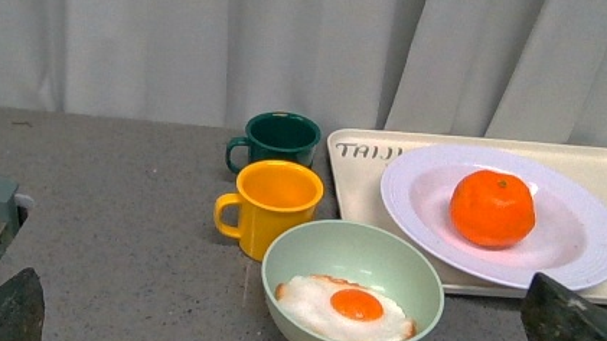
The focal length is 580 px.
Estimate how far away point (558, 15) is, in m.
0.596
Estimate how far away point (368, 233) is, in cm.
47.1
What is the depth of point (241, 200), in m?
0.489
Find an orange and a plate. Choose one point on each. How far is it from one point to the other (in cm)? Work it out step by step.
Orange: pixel (490, 201), depth ≈ 51.5 cm
Plate: pixel (574, 244), depth ≈ 53.3 cm
Difference across the image ≈ 9.7 cm
Depth difference = 53.3 - 51.5 = 1.8 cm
Total distance = sqrt(difference across the image^2 + depth difference^2) = sqrt(9.7^2 + 1.8^2) = 9.9 cm
